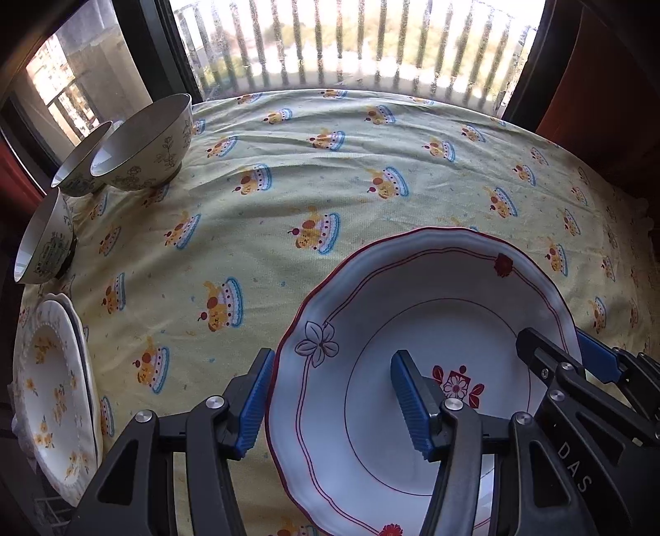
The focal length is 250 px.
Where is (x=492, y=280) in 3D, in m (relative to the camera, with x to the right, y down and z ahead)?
(0.090, -0.004, 0.122)

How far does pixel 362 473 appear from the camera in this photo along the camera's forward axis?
103 millimetres

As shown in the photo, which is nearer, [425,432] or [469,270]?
[425,432]

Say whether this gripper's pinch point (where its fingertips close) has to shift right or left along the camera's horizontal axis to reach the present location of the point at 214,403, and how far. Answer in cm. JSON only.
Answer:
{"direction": "left", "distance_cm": 4.0}

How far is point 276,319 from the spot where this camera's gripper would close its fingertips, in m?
0.050

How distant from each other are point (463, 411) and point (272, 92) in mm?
389

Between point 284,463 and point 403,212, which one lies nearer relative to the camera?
point 284,463

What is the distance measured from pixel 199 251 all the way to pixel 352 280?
13.3 cm

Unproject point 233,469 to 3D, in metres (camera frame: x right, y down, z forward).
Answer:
(-0.065, 0.119, 0.126)

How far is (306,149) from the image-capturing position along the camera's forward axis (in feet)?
0.715

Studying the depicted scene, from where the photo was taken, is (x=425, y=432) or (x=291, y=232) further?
(x=291, y=232)

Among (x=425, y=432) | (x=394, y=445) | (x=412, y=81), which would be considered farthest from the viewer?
(x=412, y=81)

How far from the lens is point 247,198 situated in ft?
0.639

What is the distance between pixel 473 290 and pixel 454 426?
0.085m

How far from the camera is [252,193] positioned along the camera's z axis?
0.646ft

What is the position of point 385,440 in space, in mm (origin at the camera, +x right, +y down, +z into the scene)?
(28, 79, 113)

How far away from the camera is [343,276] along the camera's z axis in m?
0.114

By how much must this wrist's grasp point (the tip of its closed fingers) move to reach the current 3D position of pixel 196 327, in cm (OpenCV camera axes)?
(-9.6, -0.7, 2.9)

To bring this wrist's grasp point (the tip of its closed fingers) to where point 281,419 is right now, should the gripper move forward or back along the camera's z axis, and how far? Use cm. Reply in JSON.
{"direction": "back", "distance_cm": 3.5}

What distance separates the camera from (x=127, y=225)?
0.197 metres

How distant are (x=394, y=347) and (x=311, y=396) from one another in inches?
1.97

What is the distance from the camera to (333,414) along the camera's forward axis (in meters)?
0.111

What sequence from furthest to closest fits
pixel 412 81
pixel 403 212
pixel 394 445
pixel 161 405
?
pixel 412 81
pixel 403 212
pixel 161 405
pixel 394 445

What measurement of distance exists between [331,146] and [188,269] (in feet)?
0.561

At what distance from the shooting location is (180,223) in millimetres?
191

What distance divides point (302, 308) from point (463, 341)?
0.090m

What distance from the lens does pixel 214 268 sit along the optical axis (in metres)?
0.175
